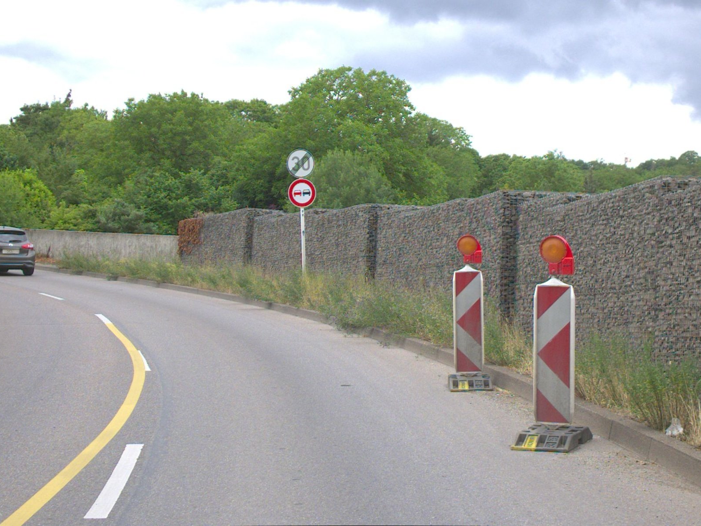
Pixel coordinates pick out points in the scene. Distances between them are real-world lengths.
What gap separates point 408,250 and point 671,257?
48.3 ft

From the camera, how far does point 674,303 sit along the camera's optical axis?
13.4 m

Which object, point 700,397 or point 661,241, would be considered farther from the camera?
point 661,241

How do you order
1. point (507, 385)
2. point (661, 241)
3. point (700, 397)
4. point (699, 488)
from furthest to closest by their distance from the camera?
1. point (507, 385)
2. point (661, 241)
3. point (700, 397)
4. point (699, 488)

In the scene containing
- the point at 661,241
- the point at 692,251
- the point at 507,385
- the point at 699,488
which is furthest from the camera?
the point at 507,385

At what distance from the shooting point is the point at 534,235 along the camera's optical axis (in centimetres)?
1927

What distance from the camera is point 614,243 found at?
1544 cm

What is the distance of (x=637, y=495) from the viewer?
9.08 m

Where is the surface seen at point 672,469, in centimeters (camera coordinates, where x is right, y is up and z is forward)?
(213, -135, 994)

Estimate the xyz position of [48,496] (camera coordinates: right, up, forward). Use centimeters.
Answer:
(-181, -139, 899)

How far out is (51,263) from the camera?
46.1m

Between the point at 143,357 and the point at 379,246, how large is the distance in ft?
36.4

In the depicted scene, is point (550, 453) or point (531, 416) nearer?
point (550, 453)

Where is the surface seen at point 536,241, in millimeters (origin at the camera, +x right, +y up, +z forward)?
(2384, 271, 19259)

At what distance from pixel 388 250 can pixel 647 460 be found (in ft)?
62.6

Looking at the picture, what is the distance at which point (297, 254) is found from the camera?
35.6 metres

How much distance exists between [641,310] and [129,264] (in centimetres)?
3261

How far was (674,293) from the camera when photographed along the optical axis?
13443 millimetres

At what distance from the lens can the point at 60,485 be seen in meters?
9.44

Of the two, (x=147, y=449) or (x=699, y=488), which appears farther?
(x=147, y=449)

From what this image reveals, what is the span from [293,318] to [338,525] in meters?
19.3

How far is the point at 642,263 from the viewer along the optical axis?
47.5ft

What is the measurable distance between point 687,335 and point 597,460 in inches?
111
